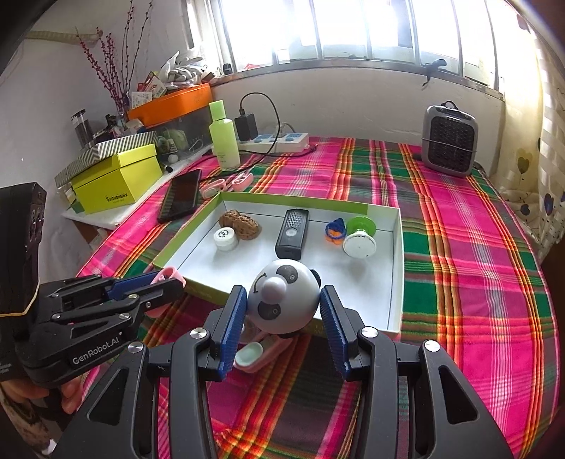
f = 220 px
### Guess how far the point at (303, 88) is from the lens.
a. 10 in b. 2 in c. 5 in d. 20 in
d

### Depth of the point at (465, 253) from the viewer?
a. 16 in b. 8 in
b

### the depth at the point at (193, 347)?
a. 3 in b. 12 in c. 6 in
a

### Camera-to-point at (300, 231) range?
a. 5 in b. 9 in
b

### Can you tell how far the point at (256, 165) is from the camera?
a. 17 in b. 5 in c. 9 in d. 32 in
a

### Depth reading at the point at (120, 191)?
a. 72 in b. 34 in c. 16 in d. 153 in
c

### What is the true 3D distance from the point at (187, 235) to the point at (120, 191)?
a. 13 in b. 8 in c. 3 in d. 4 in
a

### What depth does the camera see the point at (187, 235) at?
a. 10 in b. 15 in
a

